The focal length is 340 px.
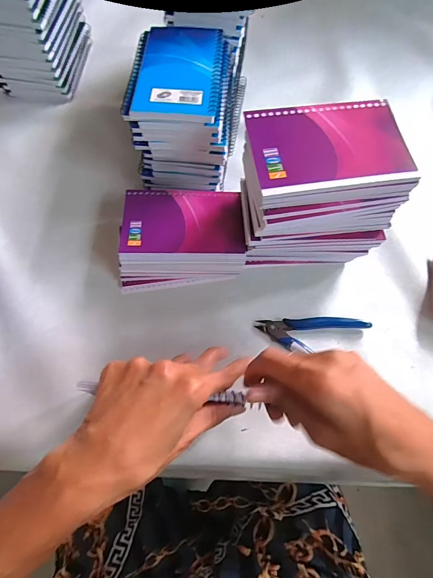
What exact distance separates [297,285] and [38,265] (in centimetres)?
29.7

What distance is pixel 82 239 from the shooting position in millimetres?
404

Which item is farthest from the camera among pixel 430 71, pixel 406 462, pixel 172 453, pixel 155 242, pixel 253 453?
pixel 430 71

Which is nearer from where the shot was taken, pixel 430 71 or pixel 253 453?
pixel 253 453

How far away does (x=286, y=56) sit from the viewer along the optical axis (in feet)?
1.788

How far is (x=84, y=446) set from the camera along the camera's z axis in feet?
0.675

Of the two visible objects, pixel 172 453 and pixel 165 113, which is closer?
pixel 172 453

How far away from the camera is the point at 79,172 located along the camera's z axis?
0.442 meters

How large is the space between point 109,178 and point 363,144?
0.305 meters

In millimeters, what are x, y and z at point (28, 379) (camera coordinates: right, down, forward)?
(-182, 88, 329)

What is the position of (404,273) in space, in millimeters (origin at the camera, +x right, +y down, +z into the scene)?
(220, -18, 394)

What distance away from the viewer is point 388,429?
0.201 m

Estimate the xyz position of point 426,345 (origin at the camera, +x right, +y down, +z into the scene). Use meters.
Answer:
(0.223, 0.060, 0.360)

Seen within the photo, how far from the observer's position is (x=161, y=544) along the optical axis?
1.395 feet

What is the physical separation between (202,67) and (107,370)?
310mm

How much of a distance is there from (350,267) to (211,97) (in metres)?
0.238

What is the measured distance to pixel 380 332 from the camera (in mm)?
364

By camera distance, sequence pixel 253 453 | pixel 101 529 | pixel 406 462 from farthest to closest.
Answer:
pixel 101 529
pixel 253 453
pixel 406 462

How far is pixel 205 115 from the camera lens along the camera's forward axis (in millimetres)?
324

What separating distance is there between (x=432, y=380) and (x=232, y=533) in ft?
1.031

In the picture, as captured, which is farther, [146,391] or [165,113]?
[165,113]

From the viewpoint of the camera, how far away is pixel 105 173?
1.444 feet

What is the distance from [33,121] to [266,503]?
1.987 ft
